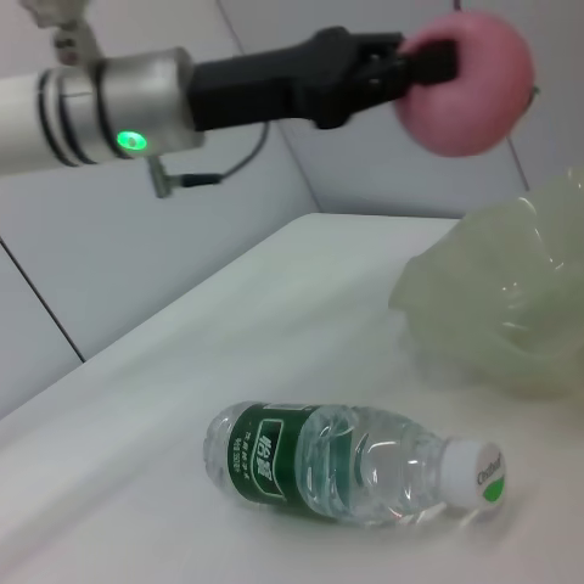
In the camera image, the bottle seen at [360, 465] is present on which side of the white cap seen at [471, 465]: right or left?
Left

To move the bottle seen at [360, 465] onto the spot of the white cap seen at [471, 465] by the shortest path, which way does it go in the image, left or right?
Right

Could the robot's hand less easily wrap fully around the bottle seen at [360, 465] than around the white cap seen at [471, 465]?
Yes

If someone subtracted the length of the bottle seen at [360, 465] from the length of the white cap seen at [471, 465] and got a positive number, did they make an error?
Yes

